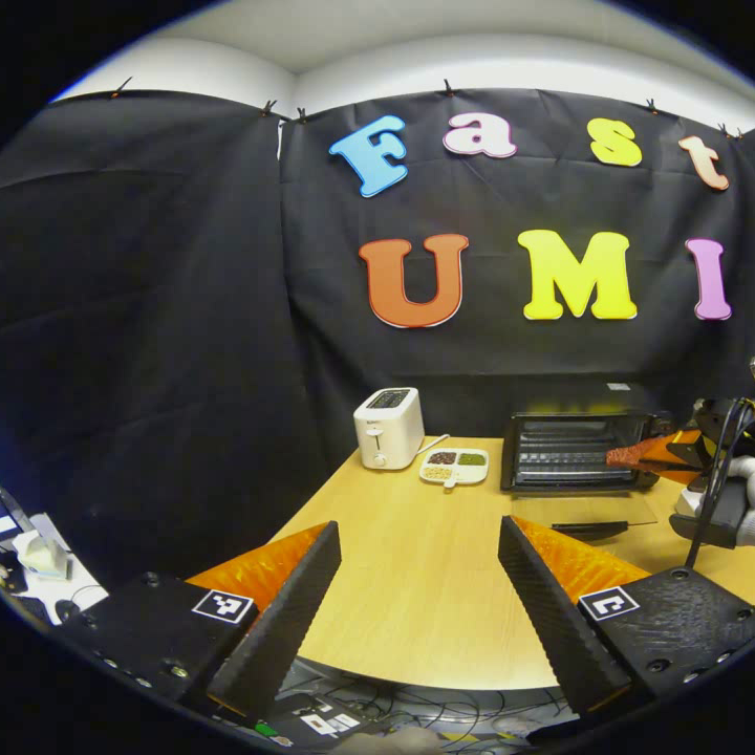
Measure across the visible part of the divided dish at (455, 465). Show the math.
Physical size ≈ 14.8 cm
Opposite edges: (421, 467), (488, 467)
Size in pixels = 488 − 421 = 67 px
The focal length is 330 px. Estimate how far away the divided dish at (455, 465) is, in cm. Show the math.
Distance from the camera = focal length × physical size ÷ size in pixels = 330 × 14.8 ÷ 67 = 72.9 cm
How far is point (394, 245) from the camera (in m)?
0.866
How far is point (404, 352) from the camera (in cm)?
94.0
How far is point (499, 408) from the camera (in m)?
0.925
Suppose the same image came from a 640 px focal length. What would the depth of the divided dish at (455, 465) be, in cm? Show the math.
Distance from the camera = focal length × physical size ÷ size in pixels = 640 × 14.8 ÷ 67 = 141.4 cm
